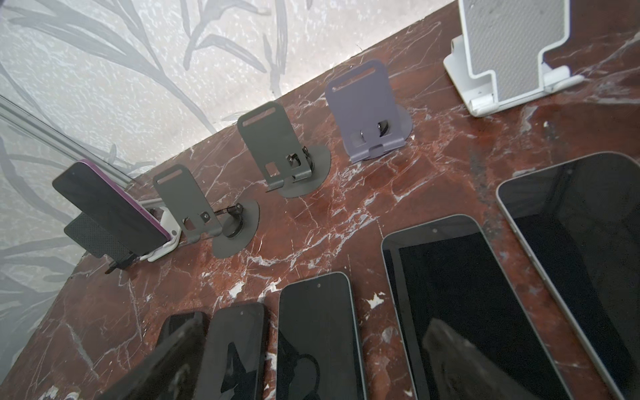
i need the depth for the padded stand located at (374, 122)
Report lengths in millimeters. about 228 mm
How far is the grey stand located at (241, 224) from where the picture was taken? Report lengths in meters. about 0.306 m
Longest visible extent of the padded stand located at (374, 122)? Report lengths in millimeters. about 84 mm
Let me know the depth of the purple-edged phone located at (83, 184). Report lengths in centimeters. about 30.1 cm
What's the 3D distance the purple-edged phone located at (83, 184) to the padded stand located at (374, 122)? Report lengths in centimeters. about 37.9 cm
